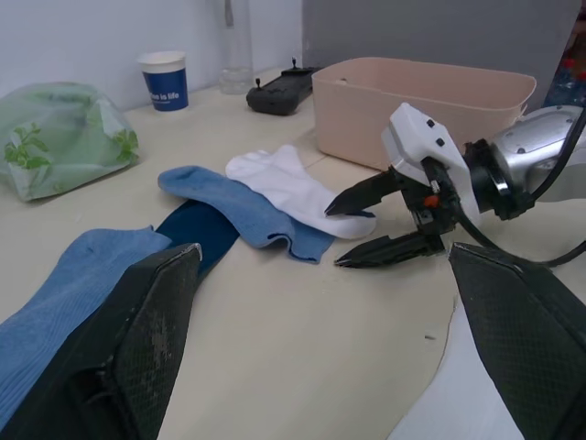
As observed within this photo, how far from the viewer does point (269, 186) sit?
410 mm

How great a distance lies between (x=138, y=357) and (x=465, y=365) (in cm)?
21.8

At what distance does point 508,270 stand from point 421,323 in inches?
7.66

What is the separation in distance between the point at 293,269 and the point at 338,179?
6.45 inches

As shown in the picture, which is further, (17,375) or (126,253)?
(126,253)

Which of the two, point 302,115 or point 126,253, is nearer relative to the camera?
point 126,253

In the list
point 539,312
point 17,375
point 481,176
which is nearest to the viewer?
point 539,312

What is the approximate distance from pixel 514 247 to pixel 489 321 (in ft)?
0.924

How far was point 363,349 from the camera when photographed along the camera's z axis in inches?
9.27

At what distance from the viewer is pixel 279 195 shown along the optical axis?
15.15 inches

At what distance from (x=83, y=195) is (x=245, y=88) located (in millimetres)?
425

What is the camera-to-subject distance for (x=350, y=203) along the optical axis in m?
0.329

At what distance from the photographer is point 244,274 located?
0.300m

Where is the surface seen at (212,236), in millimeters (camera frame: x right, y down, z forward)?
(-72, 17, 327)

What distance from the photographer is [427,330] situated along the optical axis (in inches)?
9.69

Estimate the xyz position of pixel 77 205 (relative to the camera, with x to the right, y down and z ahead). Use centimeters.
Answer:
(-23.2, -1.4, 38.6)

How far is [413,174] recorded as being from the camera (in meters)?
0.235

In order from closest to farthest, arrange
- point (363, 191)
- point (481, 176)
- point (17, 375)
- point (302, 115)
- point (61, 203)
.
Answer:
point (17, 375), point (481, 176), point (363, 191), point (61, 203), point (302, 115)

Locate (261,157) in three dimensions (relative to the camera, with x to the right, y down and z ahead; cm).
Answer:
(-4.1, -8.0, 47.2)

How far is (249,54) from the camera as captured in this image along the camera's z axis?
2.373 ft

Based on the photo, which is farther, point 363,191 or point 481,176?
point 363,191

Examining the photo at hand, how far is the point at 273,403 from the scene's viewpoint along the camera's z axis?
0.208 meters
